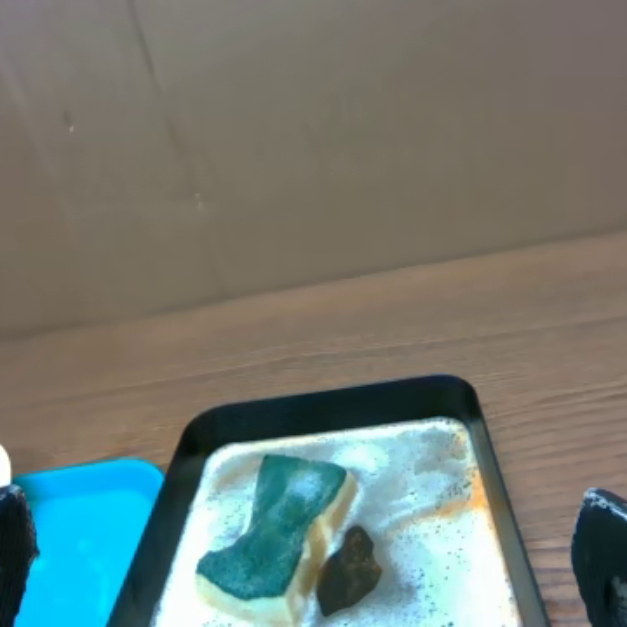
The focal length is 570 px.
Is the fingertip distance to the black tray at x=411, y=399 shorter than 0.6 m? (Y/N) Y.
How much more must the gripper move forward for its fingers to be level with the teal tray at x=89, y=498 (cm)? About 23 cm.
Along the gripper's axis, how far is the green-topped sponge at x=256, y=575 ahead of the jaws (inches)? Roughly 5 in.
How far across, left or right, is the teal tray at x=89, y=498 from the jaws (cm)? My estimate is 15 cm left.
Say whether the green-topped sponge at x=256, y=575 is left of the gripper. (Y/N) Y.
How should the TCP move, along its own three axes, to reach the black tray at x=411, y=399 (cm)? In the gripper's own frame, the offset from the fingertips to the black tray at x=411, y=399 is 7 cm right, 13 cm down and 24 cm forward.
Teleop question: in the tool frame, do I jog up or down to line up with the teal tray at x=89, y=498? To aim directly at the teal tray at x=89, y=498, the end effector must shift, in its own frame, down.
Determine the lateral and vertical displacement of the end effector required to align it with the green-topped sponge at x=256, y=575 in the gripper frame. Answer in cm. It's 2 cm left and 15 cm down in the gripper's frame.
